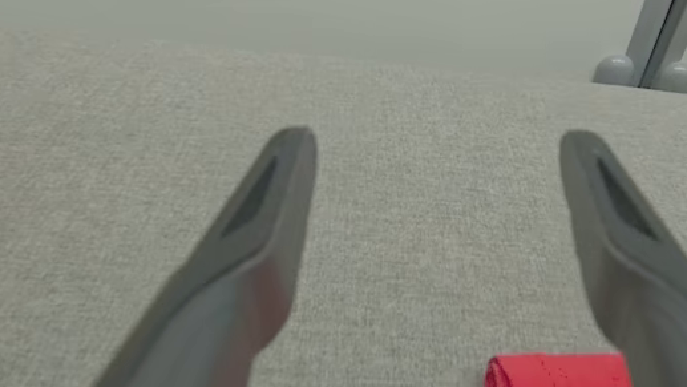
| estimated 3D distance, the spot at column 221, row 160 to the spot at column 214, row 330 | 8 in |
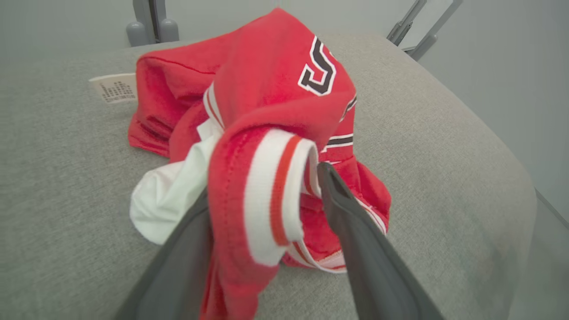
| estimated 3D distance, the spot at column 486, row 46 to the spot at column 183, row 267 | 43 in |
